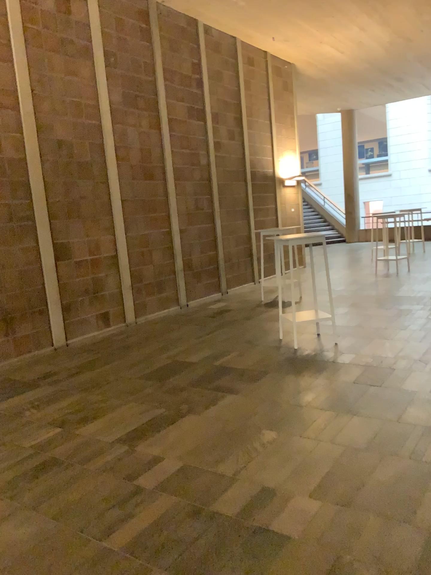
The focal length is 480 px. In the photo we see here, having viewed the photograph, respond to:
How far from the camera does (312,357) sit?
4688 millimetres

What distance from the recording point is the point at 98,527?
234 cm

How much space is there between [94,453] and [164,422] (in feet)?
1.88

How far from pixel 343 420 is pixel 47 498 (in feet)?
6.32

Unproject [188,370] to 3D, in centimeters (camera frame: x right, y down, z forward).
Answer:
(-27, 81, 461)

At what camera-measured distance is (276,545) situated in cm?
211

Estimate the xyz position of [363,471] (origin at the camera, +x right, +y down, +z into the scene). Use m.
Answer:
(0.81, 1.02, 2.63)

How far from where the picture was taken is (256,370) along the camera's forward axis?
4453mm

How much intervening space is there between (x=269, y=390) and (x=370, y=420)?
91 cm

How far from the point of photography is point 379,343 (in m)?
4.86

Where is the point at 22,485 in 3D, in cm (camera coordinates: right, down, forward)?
(-113, 116, 279)

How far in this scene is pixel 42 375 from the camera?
15.6 feet

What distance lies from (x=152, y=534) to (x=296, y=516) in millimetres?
686

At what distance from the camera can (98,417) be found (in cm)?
368

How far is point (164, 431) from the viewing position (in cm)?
335

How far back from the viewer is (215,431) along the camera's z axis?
3.28 metres

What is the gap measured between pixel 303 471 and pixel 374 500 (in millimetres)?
433
